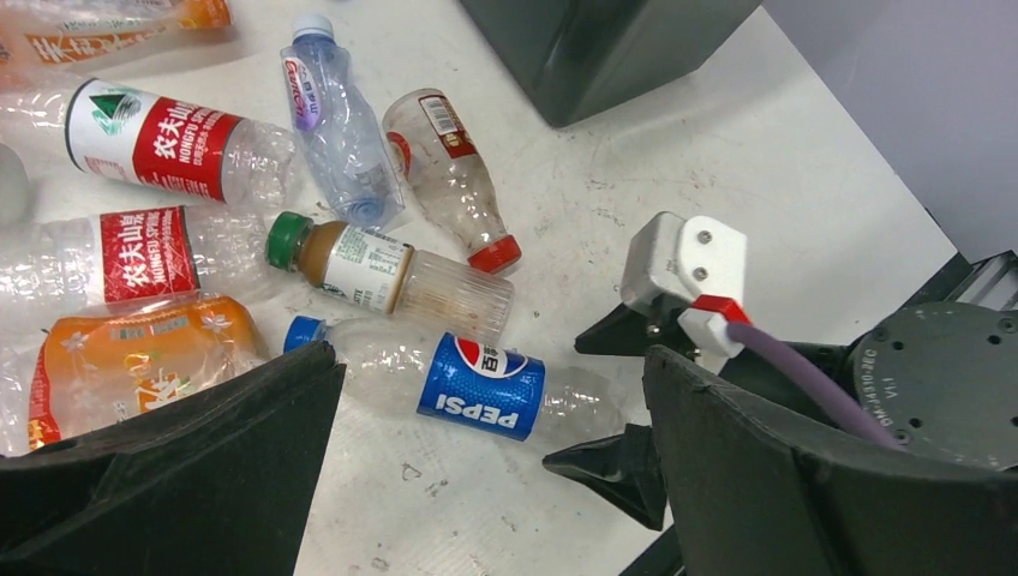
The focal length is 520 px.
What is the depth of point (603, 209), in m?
0.471
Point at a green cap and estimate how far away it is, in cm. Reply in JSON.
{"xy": [291, 222], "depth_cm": 34.8}
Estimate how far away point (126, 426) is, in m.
0.085
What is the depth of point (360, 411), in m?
0.365
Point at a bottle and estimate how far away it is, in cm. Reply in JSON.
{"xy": [405, 282], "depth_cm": 35.1}
